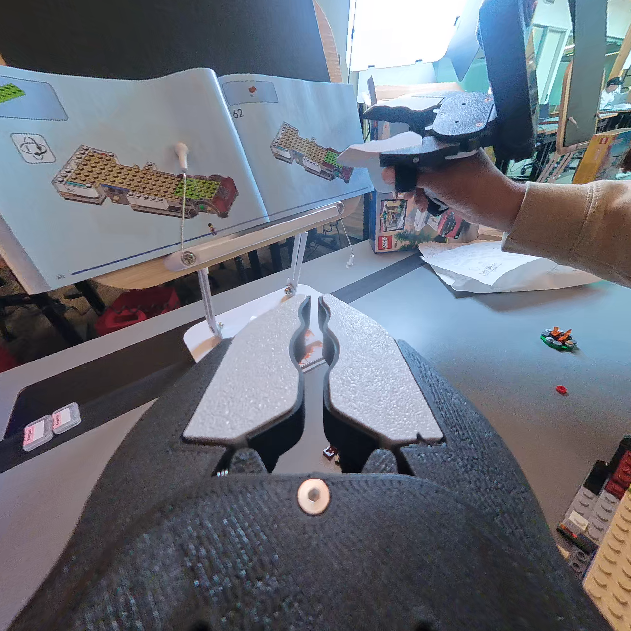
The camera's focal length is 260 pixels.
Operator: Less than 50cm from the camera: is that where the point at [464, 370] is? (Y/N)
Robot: Y.
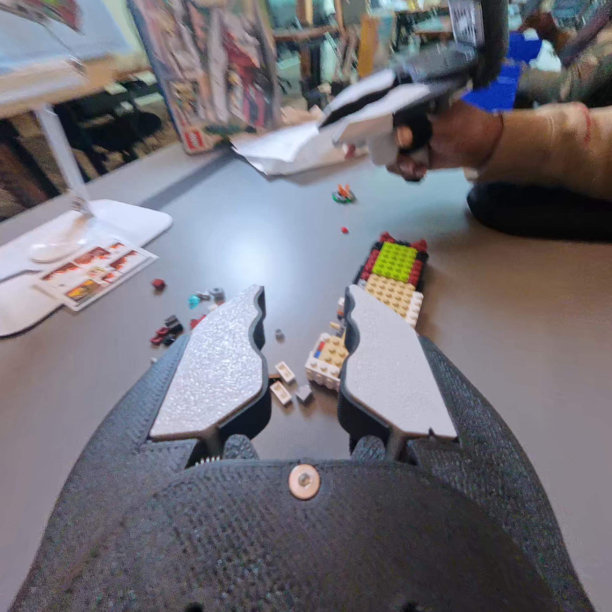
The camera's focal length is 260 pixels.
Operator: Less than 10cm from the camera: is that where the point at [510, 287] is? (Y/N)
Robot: N.
